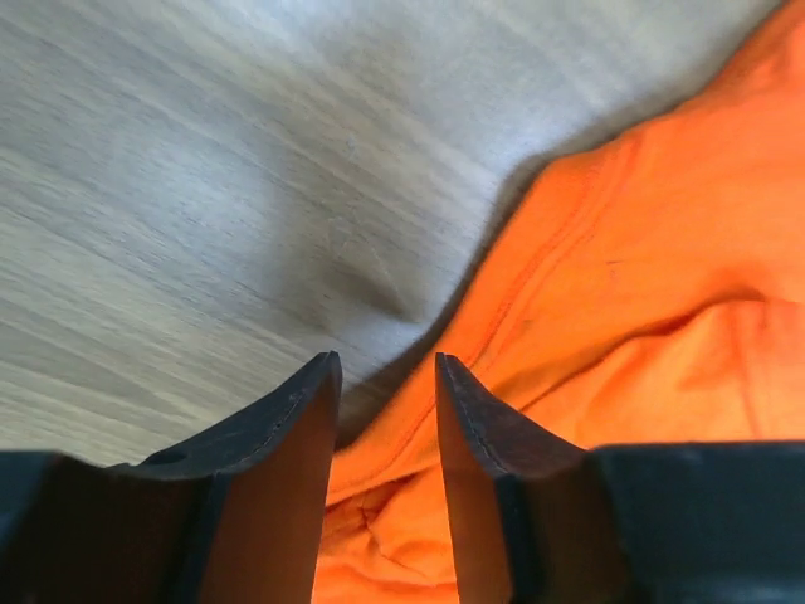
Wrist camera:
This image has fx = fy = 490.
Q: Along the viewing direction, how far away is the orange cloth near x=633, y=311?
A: It's roughly 0.169 metres from the lens.
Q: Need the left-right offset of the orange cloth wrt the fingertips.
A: For the orange cloth: 0.084 metres right.
